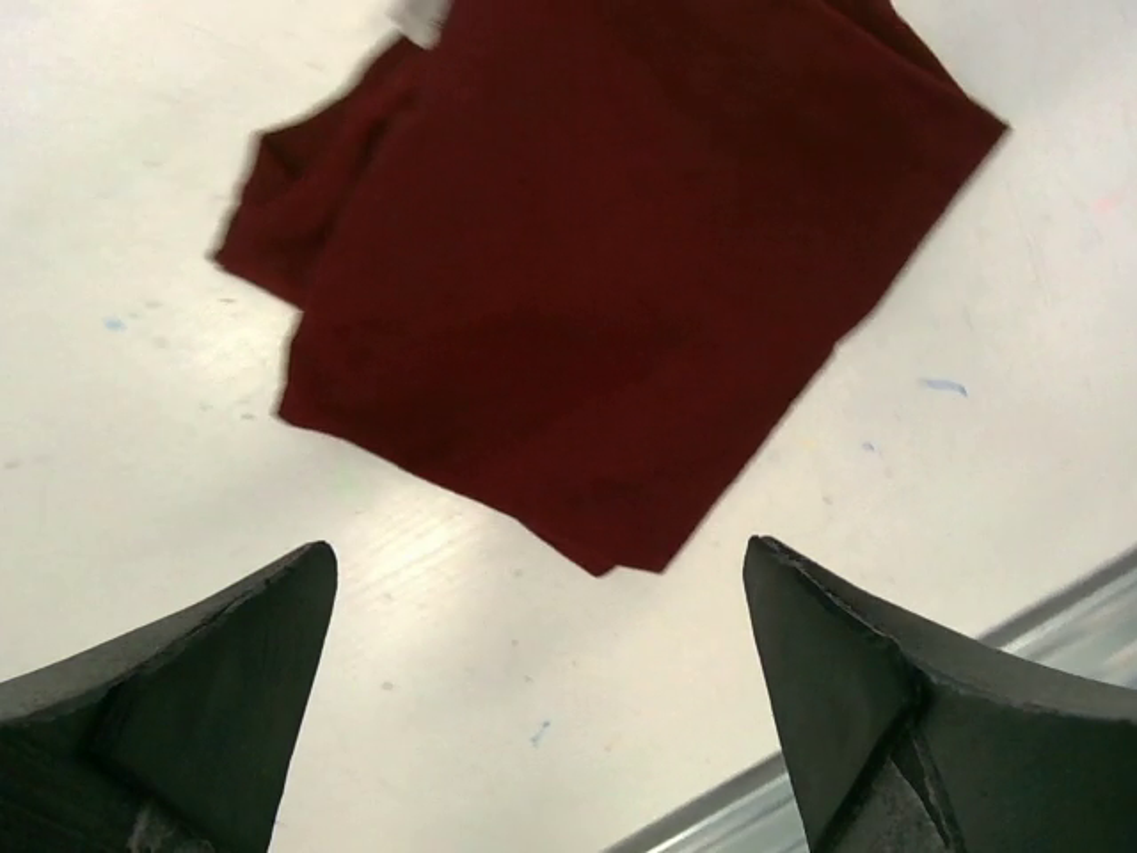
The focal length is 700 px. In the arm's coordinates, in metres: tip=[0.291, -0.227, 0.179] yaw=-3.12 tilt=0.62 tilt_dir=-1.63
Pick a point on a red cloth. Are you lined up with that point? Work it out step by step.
Red cloth: pixel (578, 239)
Going straight down, the gripper lands at: (535, 411)
Gap right in the picture ≈ 0.018 m
Gap up in the picture ≈ 0.071 m
Picture right, in the arm's axes = (cos(yaw), sin(yaw)) = (cos(-3.12), sin(-3.12)) = (-1.000, -0.022)
Picture up, in the arm's axes = (-sin(yaw), cos(yaw)) = (0.022, -1.000)
Move = gap right * picture right + gap up * picture up = 0.018 * (-1.000, -0.022) + 0.071 * (0.022, -1.000) = (-0.016, -0.071) m
Target = tip + move = (0.291, -0.227) + (-0.016, -0.071) = (0.275, -0.298) m
Distance to move = sqrt((-0.016)^2 + (-0.071)^2) = 0.073 m
Lined up (within 0.02 m)? 0.073 >= 0.02, so no
